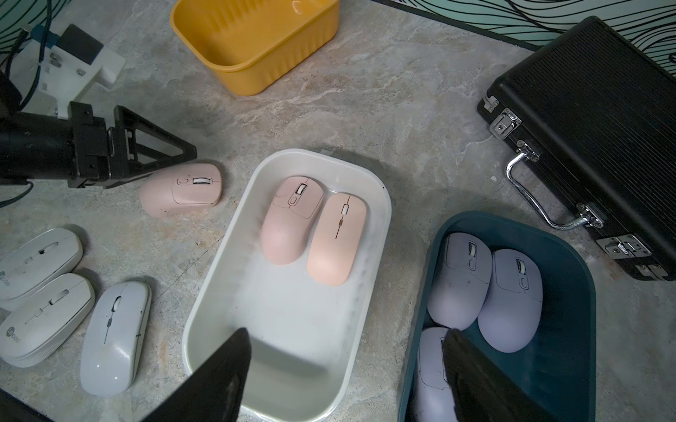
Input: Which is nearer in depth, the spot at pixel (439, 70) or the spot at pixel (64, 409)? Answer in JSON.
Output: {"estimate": "spot at pixel (64, 409)"}
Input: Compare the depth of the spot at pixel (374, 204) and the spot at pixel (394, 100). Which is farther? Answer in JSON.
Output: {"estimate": "spot at pixel (394, 100)"}
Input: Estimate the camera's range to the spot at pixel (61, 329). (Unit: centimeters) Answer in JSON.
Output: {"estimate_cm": 27.0}
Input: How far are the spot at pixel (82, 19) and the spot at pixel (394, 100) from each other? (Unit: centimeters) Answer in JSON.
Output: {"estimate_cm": 56.3}
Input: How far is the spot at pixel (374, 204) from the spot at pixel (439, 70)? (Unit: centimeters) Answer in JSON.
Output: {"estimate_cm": 26.8}
